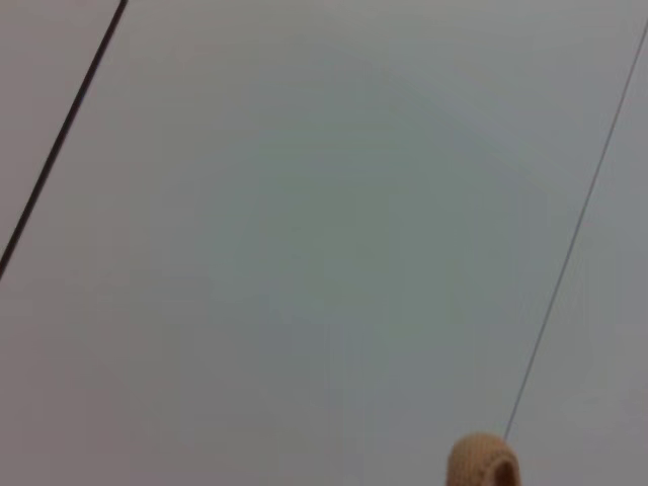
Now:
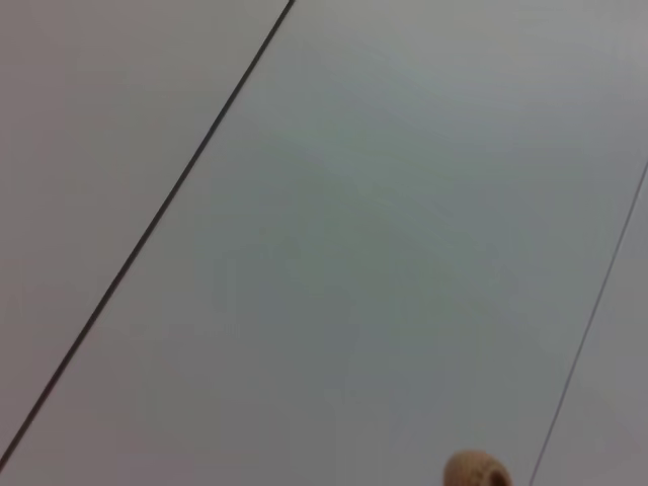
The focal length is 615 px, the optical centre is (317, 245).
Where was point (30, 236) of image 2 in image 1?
out of view
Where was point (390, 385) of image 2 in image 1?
[394, 238]
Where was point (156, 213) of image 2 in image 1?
[96, 55]
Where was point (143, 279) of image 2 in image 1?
[93, 138]
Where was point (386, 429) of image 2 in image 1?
[392, 285]
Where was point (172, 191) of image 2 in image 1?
[112, 27]
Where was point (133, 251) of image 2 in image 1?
[75, 104]
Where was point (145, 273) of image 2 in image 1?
[94, 130]
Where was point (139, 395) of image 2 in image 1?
[110, 269]
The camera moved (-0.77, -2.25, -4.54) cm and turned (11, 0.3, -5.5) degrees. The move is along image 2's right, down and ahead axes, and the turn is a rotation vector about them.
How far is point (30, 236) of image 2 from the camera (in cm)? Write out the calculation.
Same point in image 1: out of view, so can't triangulate
Estimated depth ≈ 31.0 cm
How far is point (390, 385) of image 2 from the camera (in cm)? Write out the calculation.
Same point in image 1: (394, 238)
Lens distortion: small
Corrected for the turn = (394, 238) rotated by (-11, -0.3, 5.5) degrees = (387, 365)
Disparity in y = 365 − 385 = -20 px
Pixels from centre = 365 − 245 = 120 px
Depth = (focal length × move down − pixels from centre × move ahead) / disparity = (615 × (-2.25) − 120 × (-4.54)) / (-20) = (-1383.75 − (-544.8)) / (-20) = -838.95 / (-20) = 41.9 cm
